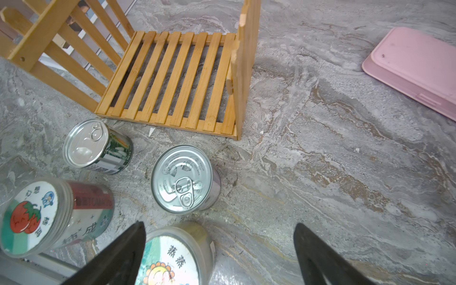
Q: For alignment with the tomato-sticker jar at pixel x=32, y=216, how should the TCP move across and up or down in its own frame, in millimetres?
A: Left: 218 millimetres / down: 69 millimetres
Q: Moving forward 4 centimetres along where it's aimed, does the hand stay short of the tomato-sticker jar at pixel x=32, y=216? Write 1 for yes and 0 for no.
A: 1
